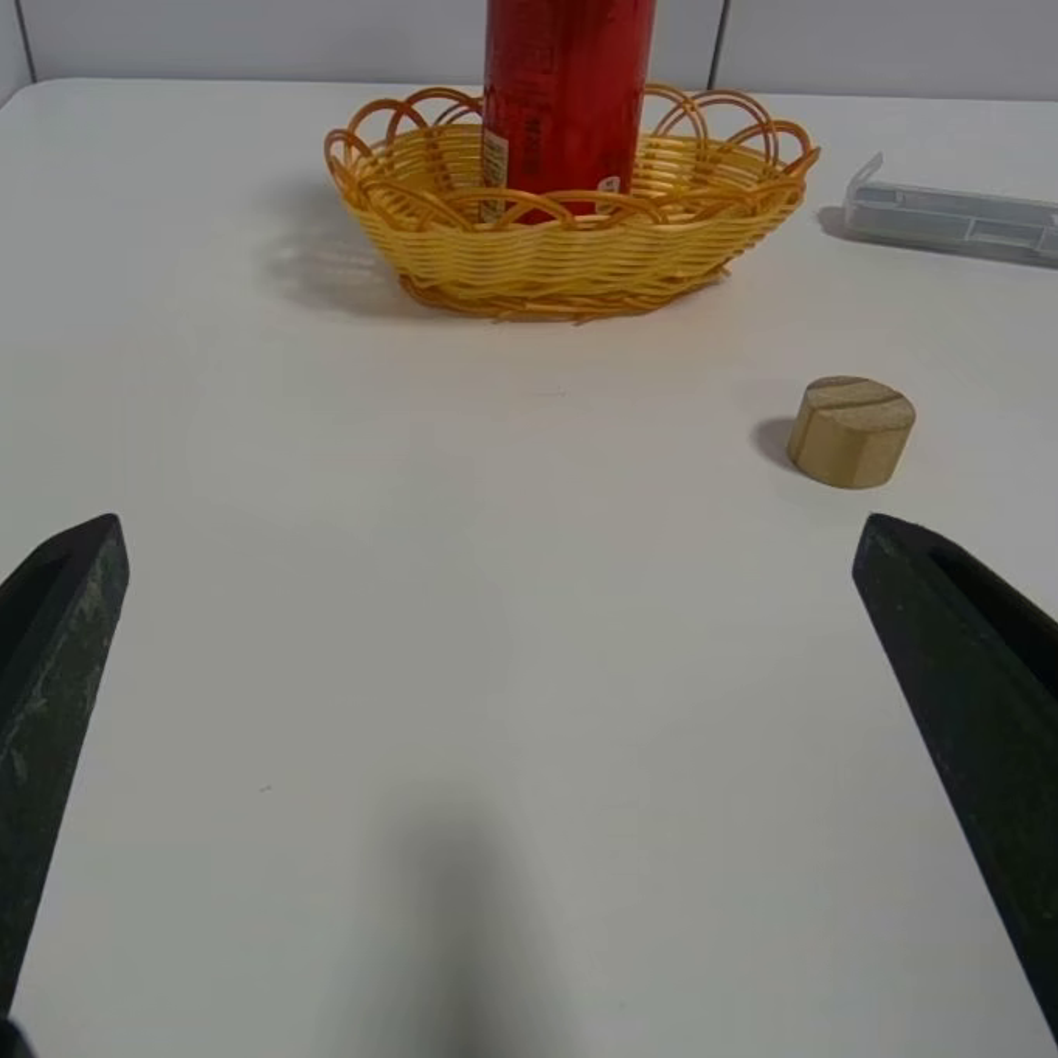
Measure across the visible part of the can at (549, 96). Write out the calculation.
Real span ≈ 5.8 cm
Endpoints: (483, 96), (643, 96)
Apparent span = 643 - 483 = 160 px
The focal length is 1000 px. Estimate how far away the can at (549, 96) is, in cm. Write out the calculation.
Depth = focal length * real span / apparent span = 1000 * 5.8 / 160 = 36.2 cm
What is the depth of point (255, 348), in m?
0.356
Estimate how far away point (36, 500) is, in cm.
29.2
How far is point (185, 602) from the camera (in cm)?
26.0
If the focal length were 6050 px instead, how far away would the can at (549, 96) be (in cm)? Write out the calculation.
Depth = focal length * real span / apparent span = 6050 * 5.8 / 160 = 219.3 cm
